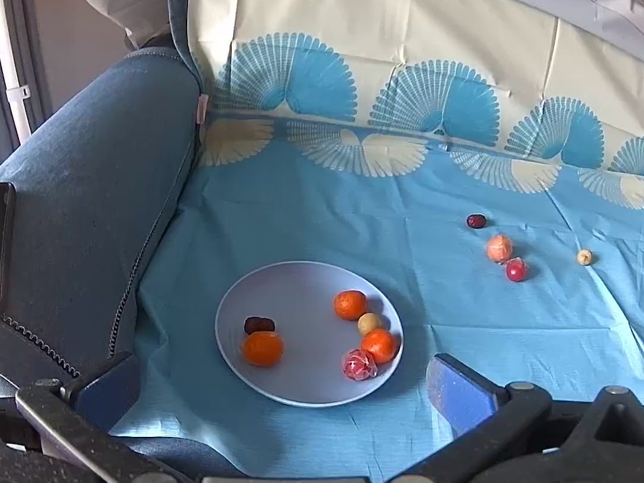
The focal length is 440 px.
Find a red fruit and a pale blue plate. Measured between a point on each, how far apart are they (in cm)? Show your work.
Red fruit: pixel (514, 268), depth ~ 54.6 cm
Pale blue plate: pixel (294, 294), depth ~ 50.3 cm
Difference across the image ~ 30.4 cm
Depth difference = 54.6 - 50.3 = 4.3 cm
Total distance = sqrt(difference across the image**2 + depth difference**2) = sqrt(30.4**2 + 4.3**2) = 30.7 cm
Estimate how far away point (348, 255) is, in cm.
58.1
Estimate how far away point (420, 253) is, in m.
0.592
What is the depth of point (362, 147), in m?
0.792
